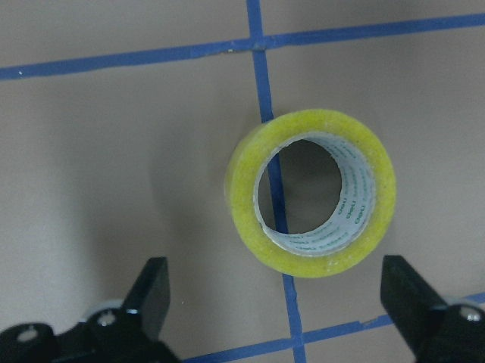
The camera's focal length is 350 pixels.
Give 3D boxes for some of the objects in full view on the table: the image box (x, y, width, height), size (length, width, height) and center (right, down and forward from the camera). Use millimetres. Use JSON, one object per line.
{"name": "yellow tape roll", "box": [226, 110, 170, 168], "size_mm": [107, 107, 50], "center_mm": [44, 6, 250]}

